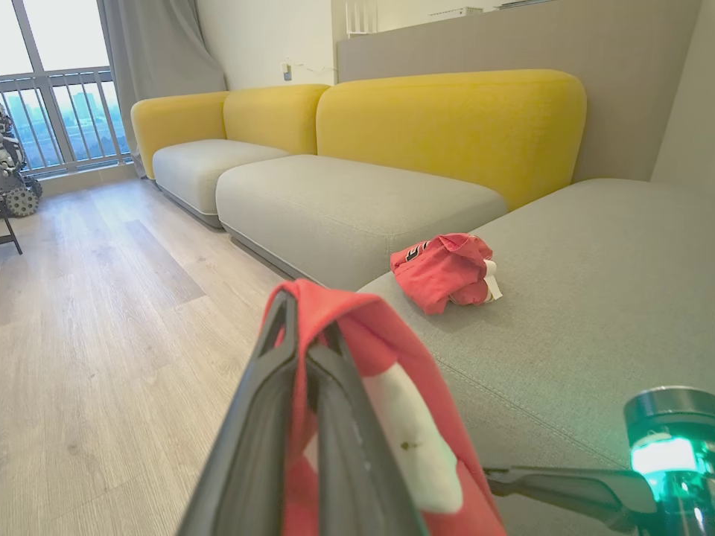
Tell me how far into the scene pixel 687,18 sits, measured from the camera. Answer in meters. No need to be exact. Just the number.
1.07

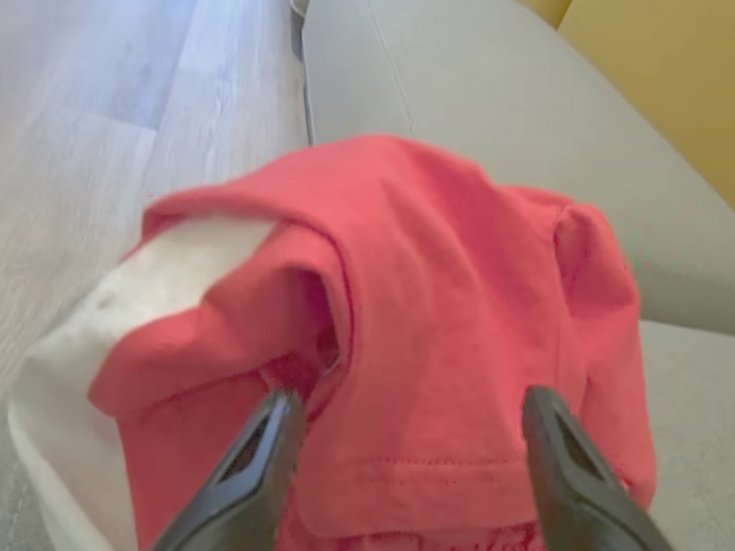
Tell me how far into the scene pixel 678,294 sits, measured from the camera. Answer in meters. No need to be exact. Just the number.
0.61

